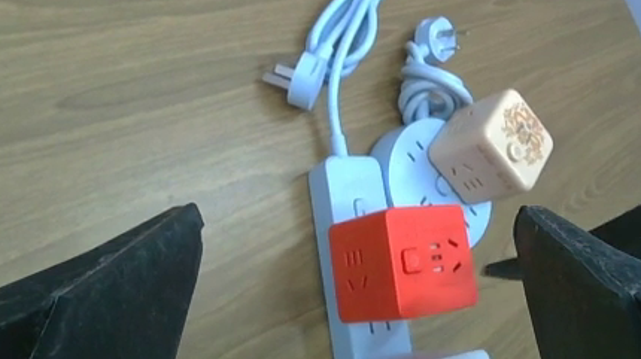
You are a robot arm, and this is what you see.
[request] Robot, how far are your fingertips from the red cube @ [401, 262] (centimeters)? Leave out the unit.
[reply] 16
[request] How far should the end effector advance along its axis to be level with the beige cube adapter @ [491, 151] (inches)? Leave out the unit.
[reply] 6
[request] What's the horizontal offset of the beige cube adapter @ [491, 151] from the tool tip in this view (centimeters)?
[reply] right: 8
